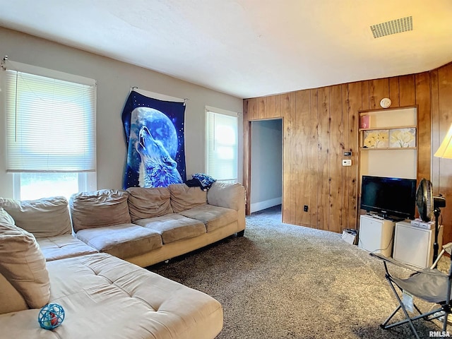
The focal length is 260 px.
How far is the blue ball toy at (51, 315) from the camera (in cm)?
116.3
